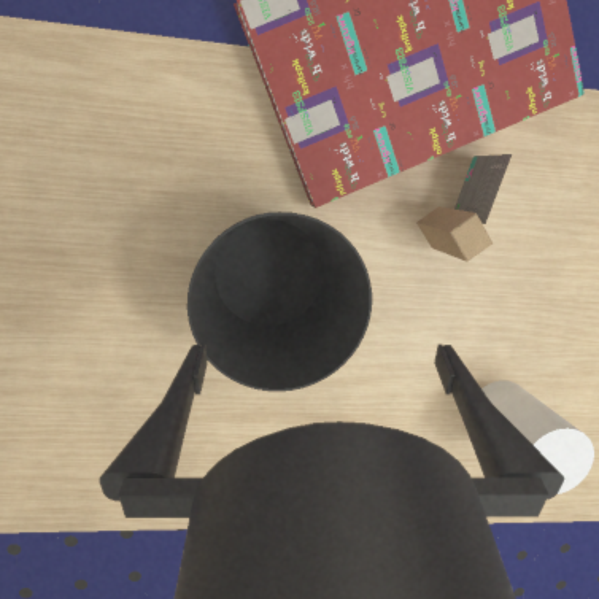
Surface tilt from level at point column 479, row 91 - 0 deg
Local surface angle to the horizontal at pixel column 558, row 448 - 0 deg
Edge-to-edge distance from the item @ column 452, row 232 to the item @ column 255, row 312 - 67 millimetres
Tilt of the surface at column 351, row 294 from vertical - 7 deg
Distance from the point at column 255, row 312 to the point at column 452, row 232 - 149 millimetres
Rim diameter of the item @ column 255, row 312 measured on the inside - 101 millimetres
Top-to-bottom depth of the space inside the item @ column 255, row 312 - 88 millimetres
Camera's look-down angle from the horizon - 73 deg
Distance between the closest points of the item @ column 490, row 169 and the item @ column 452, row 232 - 4 millimetres
